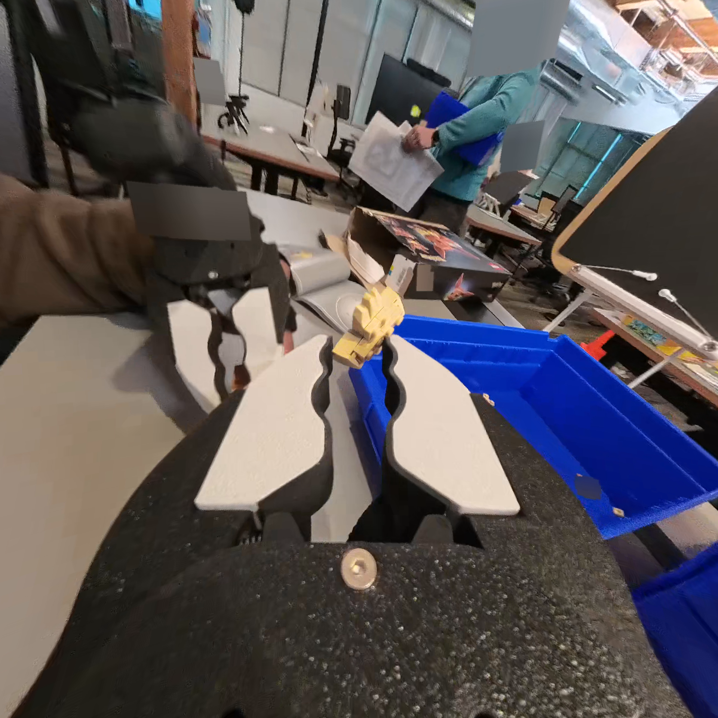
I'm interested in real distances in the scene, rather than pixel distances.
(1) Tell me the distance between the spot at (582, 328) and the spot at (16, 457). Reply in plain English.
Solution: I get 429.4 cm.
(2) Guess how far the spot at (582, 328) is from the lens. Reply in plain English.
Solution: Close to 344.3 cm.
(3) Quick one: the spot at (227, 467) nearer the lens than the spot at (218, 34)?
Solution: Yes
